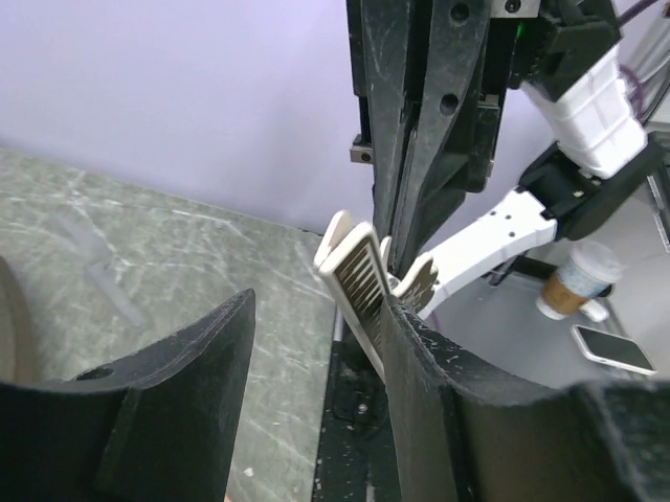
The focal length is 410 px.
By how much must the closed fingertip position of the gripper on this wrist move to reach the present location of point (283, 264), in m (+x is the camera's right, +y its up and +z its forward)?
(-0.079, 0.000, 0.543)

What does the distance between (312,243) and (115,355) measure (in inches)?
14.46

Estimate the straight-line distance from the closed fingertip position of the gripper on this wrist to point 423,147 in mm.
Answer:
78

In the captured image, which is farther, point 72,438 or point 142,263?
point 142,263

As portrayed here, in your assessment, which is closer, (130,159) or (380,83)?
(380,83)

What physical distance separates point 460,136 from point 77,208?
26.18 inches

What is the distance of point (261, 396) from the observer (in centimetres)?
51.6

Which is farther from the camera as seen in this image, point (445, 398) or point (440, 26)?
point (440, 26)

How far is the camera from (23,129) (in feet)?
2.39

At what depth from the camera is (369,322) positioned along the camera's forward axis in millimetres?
147

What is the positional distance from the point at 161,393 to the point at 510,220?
461mm

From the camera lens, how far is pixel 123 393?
0.193 feet

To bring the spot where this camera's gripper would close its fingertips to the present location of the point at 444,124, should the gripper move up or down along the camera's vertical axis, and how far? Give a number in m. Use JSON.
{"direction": "up", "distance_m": 0.070}

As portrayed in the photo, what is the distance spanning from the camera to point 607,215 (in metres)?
0.46

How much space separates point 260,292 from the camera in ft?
2.09

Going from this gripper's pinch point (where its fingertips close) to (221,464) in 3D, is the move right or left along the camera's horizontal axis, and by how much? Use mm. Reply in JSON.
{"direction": "left", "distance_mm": 24}

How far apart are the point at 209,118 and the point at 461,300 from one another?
540 mm

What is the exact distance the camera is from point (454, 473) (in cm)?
6.3

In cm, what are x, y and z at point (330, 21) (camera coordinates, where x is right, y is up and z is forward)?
(-0.5, 32.6, 57.0)

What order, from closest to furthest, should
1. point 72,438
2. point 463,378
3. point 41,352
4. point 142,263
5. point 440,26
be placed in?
1. point 72,438
2. point 463,378
3. point 440,26
4. point 41,352
5. point 142,263

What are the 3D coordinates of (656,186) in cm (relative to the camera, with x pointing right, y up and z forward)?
(38.4, 8.0, 48.1)

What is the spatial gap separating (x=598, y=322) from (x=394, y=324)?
2.796ft

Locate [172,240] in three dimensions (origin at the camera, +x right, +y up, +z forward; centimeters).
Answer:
(-26.2, 2.2, 66.4)

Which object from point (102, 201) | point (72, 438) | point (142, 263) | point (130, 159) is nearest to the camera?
point (72, 438)

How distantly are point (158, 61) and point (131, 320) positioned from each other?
1.300 ft

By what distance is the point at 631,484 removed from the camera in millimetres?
29

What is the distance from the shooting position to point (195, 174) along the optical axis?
0.76m
